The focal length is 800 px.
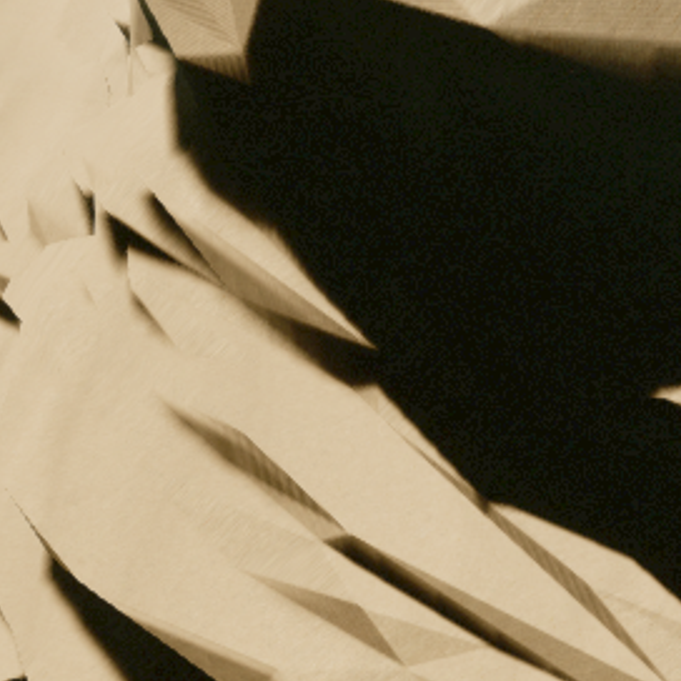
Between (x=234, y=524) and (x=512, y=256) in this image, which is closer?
(x=512, y=256)

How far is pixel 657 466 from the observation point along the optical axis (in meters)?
4.21

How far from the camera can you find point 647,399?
3834 millimetres

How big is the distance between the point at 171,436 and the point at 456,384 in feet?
7.48

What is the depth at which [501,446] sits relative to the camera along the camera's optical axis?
4890 millimetres

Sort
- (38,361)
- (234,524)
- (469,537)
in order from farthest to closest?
(38,361) → (234,524) → (469,537)

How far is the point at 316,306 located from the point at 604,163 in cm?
236

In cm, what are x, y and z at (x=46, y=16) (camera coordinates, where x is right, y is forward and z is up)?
(-489, 1483, 561)

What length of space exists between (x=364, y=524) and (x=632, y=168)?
108 inches

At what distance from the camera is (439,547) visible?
486 cm

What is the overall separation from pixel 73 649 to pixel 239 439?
115 inches

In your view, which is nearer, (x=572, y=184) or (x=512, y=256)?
(x=572, y=184)

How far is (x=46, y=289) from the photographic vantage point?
7.16 meters

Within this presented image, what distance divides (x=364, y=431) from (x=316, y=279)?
103 centimetres

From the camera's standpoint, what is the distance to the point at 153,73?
7030 millimetres

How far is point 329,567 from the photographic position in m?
5.23

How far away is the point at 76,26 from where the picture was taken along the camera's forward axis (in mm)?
14231

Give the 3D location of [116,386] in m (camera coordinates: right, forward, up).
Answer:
(-1.61, 6.47, -0.34)

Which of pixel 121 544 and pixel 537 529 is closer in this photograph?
pixel 537 529

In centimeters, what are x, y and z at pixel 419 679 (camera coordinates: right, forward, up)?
(54, 513, -215)

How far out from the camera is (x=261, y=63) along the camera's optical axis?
4.66 meters

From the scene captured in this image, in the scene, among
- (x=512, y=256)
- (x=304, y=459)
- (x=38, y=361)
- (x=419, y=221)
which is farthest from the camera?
(x=38, y=361)

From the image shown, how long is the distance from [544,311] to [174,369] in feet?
9.65
